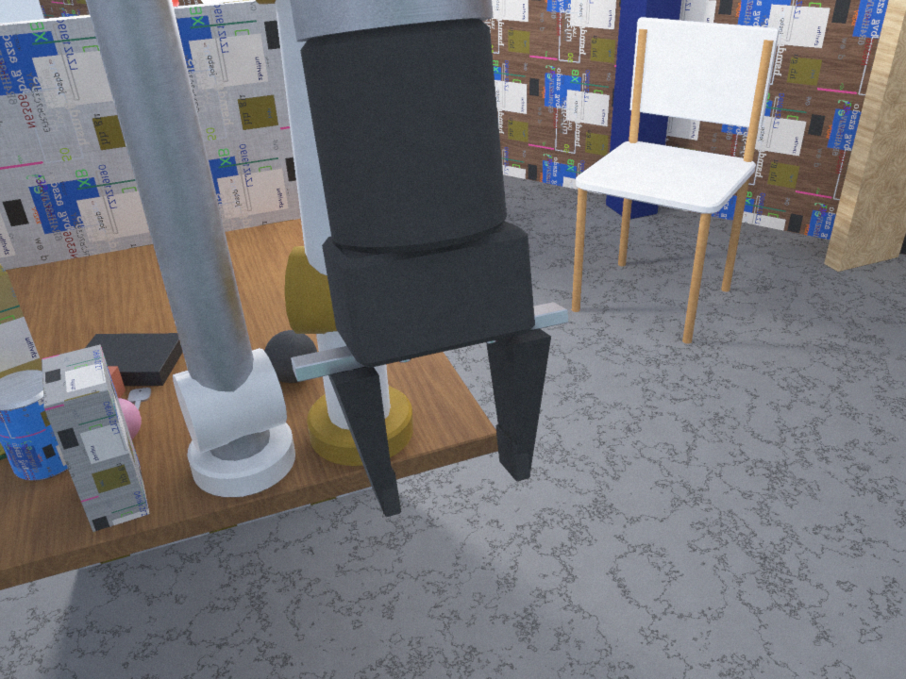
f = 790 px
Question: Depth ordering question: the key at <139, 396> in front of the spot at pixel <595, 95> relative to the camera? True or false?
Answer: true

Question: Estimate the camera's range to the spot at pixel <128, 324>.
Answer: The spot at pixel <128, 324> sits about 119.9 cm away.

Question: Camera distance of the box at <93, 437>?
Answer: The box at <93, 437> sits about 78.2 cm away.

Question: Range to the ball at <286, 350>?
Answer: 101.0 cm or so.

